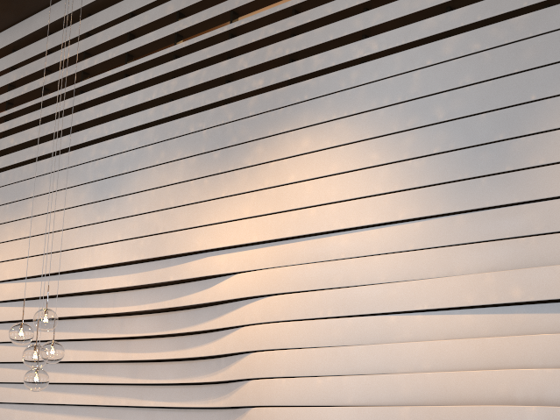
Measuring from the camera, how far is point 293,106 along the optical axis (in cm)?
525

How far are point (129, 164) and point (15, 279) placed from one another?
1.69m

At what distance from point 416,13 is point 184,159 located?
1.98m

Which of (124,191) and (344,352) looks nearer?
(344,352)

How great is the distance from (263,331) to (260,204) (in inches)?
33.4

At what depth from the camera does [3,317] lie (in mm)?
6986

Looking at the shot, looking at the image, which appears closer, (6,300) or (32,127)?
(6,300)

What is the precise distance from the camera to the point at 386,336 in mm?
4314

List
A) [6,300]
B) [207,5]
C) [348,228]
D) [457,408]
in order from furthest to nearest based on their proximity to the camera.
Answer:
[6,300] → [207,5] → [348,228] → [457,408]

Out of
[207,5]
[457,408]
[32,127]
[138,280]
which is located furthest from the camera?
[32,127]

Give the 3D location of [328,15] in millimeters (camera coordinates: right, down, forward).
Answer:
(318, -1240, 5261)

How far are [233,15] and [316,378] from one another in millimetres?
2895

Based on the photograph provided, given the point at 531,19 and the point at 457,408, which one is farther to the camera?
the point at 531,19

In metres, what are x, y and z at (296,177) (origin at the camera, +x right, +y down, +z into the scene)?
(0.11, -0.20, 5.07)

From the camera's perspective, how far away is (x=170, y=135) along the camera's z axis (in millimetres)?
5991

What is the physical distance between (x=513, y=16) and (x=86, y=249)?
3.70 m

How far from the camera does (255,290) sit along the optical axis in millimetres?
5083

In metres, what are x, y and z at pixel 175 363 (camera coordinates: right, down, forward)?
(-0.81, 1.18, 5.94)

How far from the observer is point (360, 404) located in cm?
411

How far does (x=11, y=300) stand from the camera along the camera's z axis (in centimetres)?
698

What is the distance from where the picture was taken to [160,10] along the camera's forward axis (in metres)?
6.54

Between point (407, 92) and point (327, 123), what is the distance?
0.58m

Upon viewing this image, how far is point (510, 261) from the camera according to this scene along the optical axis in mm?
3979
